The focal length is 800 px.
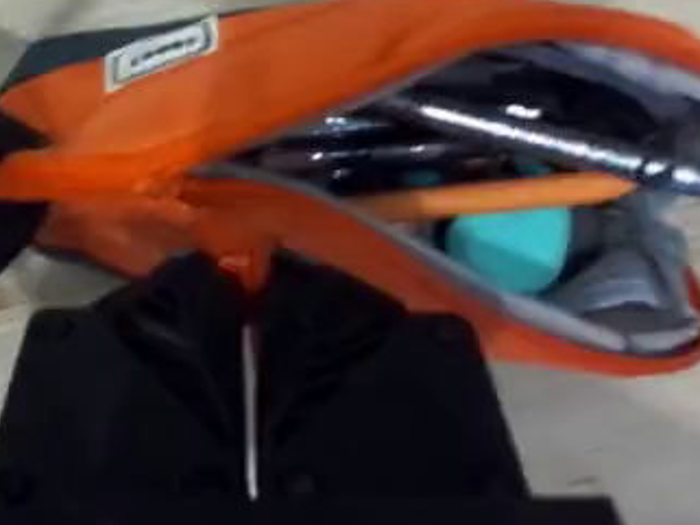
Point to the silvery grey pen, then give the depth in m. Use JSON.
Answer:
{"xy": [565, 136], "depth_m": 0.242}

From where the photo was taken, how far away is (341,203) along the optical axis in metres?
0.217

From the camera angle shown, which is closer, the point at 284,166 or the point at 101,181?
the point at 101,181

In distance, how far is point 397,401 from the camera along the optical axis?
0.132m

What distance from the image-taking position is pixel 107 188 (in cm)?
19.2

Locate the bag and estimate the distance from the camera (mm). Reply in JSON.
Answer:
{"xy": [192, 70], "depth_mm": 210}

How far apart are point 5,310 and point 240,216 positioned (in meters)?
0.130

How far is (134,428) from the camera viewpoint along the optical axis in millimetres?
121

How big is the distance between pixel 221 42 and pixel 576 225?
13.1cm

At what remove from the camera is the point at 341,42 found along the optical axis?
0.197m

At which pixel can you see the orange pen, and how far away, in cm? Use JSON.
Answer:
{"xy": [498, 194], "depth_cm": 24.9}

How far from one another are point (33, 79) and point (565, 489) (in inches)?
9.74

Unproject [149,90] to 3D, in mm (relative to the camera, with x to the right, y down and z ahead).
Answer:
(-54, -47, 209)

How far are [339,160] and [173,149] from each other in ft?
0.223

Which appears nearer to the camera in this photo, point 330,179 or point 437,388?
point 437,388

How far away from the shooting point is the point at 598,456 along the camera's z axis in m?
0.325

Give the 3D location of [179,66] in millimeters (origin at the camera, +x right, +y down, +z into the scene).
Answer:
(-47, -54, 214)

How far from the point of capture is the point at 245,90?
0.195m

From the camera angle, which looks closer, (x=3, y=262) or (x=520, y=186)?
(x=3, y=262)

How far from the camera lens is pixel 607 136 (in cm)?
24.4
